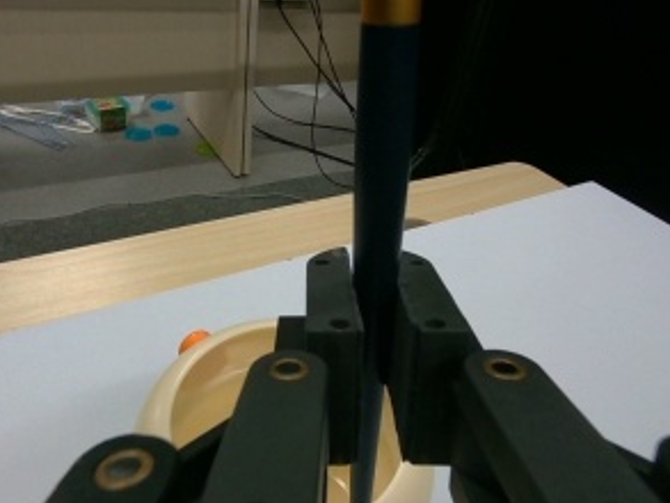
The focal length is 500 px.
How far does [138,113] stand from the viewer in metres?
2.09

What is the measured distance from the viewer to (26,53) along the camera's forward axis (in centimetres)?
125.8

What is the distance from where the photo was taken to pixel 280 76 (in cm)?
162.0

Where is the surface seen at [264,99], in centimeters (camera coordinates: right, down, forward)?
(-33.2, -71.1, 231.9)

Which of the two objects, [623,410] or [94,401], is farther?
[623,410]

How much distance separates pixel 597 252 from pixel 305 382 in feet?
1.52

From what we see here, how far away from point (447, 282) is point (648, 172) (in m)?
0.79

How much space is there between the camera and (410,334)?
3.17 inches

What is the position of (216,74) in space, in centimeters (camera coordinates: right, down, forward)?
(-36.5, -54.3, 151.6)

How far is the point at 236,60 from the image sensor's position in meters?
1.52

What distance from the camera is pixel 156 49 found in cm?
139.7

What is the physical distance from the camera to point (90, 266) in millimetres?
381

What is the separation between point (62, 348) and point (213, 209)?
4.472 feet

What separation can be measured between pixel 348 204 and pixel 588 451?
0.46 m

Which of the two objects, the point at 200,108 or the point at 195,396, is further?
the point at 200,108

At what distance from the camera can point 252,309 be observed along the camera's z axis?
0.34 meters

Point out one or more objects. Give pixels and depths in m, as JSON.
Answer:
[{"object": "dark brush", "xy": [378, 211], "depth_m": 0.084}]

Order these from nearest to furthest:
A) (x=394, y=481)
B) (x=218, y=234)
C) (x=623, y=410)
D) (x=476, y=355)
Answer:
(x=476, y=355), (x=394, y=481), (x=623, y=410), (x=218, y=234)
